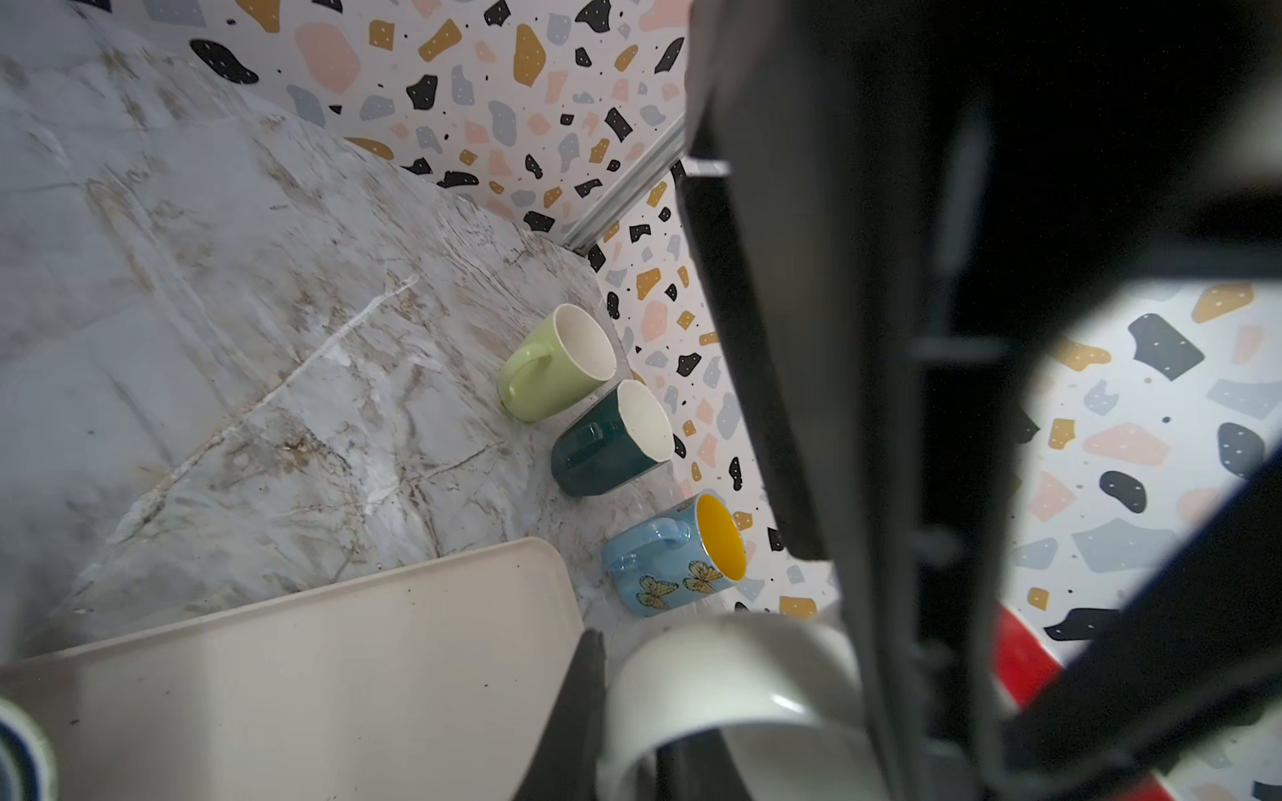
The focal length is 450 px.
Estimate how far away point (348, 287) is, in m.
0.382
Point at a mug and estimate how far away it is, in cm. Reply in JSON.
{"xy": [563, 362], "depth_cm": 40.1}
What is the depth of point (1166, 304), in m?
0.421
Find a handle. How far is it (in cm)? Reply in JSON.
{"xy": [661, 529], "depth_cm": 39.2}
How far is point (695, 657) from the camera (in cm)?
6.6
